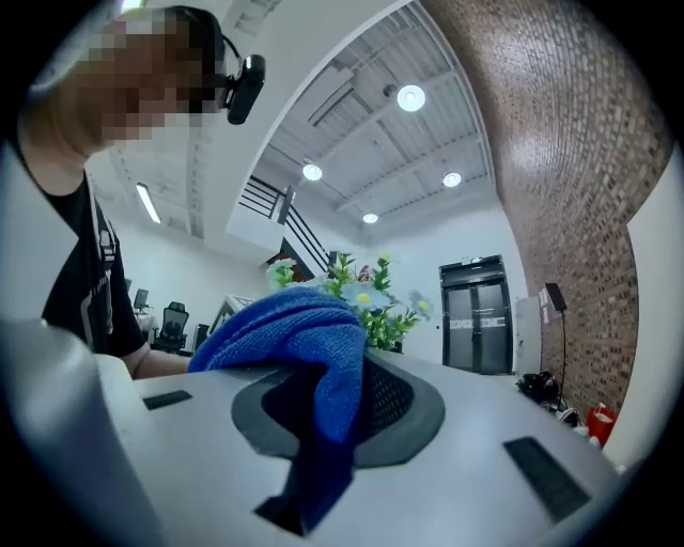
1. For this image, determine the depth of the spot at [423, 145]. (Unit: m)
Approx. 4.016 m
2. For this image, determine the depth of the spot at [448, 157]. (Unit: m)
Approx. 4.103 m
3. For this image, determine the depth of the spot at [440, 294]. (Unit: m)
Approx. 4.893 m
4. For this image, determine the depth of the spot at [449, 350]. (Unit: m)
Approx. 4.219 m
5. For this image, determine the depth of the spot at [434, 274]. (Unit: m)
Approx. 5.225 m
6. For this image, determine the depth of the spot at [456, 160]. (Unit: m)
Approx. 4.116 m
